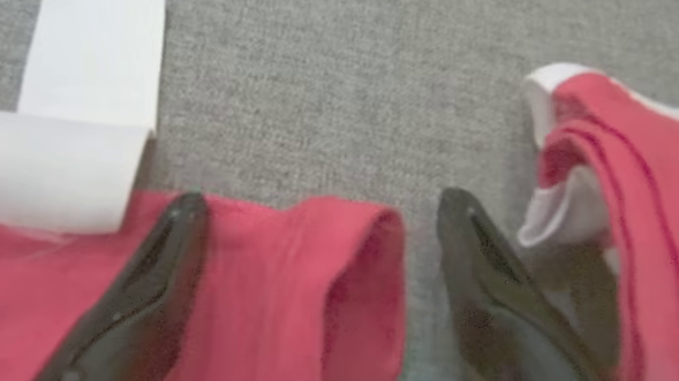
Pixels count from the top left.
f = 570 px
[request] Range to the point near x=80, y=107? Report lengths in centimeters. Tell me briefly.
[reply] Depth: 10.5 cm.
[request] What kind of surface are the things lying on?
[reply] A gray, fabric-like surface
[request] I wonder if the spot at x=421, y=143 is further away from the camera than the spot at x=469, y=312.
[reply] Yes
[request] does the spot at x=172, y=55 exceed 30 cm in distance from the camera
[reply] No
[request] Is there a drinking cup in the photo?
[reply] No
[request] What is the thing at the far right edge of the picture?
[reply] Pinkish-red fabric with white trim
